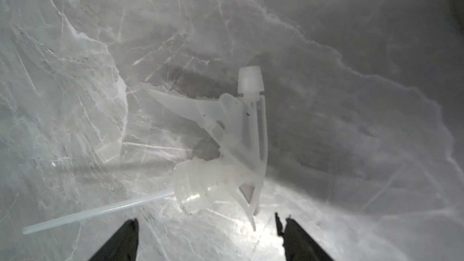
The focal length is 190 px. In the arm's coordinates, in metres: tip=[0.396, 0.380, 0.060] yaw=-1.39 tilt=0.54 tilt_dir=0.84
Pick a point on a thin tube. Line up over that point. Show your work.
Thin tube: pixel (143, 199)
Where the gripper would land: (226, 197)
Offset right in the picture: about -0.071 m
Offset up in the picture: about -0.014 m
Picture right, in the arm's axes = (cos(yaw), sin(yaw)) = (cos(-1.39), sin(-1.39)) = (0.180, -0.984)
Picture up, in the arm's axes = (-sin(yaw), cos(yaw)) = (0.984, 0.180)
Move = offset right * picture right + offset up * picture up = -0.071 * (0.180, -0.984) + (-0.014) * (0.984, 0.180) = (-0.027, 0.067) m
New position = tip + move = (0.396, 0.380) + (-0.027, 0.067) = (0.369, 0.447) m
Length of the move = sqrt((-0.027)^2 + 0.067^2) = 0.072 m
Already lined up (within 0.02 m)? 0.072 >= 0.02, so no
